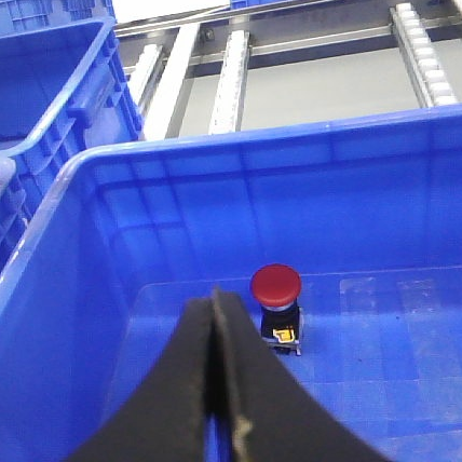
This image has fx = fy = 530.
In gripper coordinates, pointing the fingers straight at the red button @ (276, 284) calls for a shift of 5.1 centimeters to the right and 13.7 centimeters down.
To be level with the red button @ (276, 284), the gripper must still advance 25.5 centimeters.
